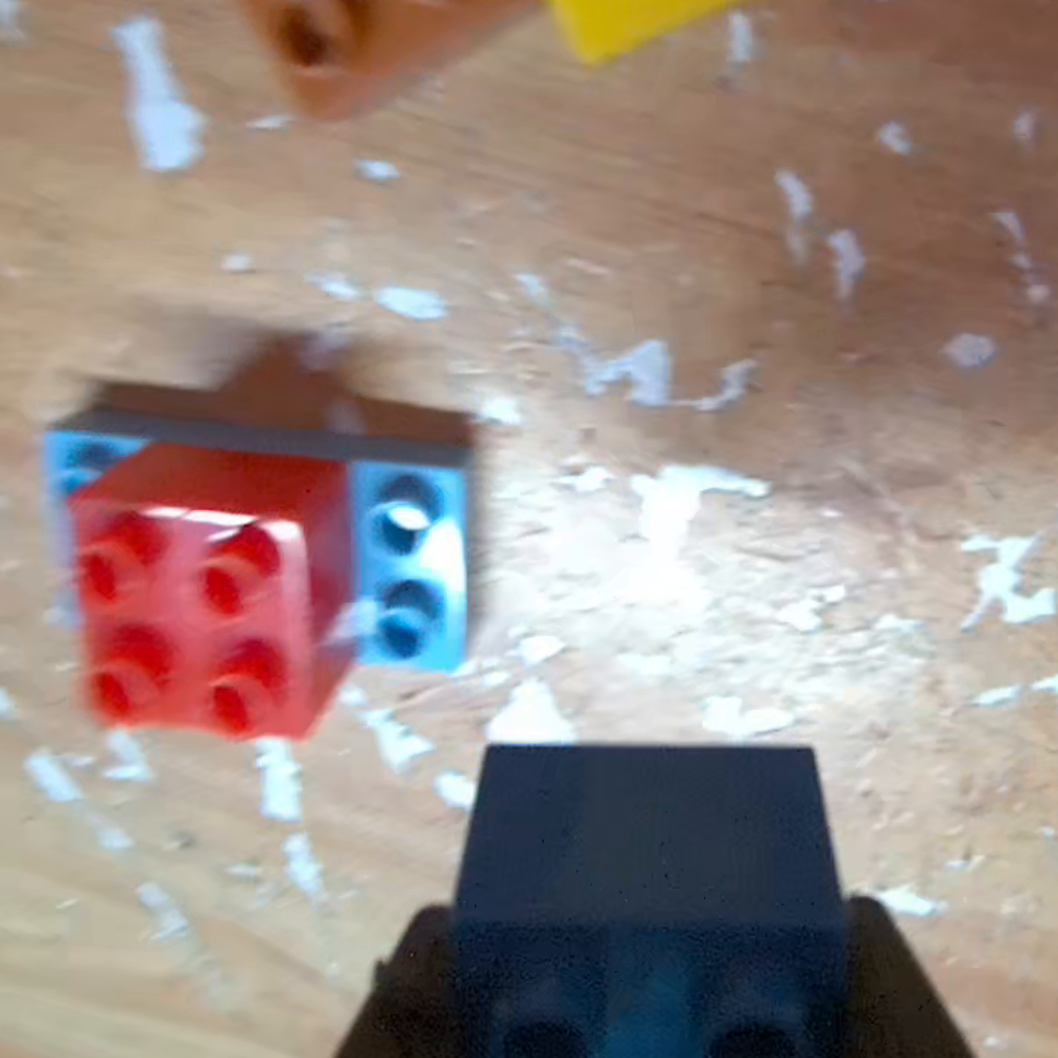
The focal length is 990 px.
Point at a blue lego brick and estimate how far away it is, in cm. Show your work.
Location: (644, 888)
Edge pixels: (456, 985), (844, 985)
Span in the image = 844 - 456 = 388 px
Actual span ≈ 3.1 cm
Depth = focal length × actual span / span in the image = 990 × 3.1 / 388 = 7.9 cm
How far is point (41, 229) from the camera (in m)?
0.149
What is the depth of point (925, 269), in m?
0.139
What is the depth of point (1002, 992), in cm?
17.3
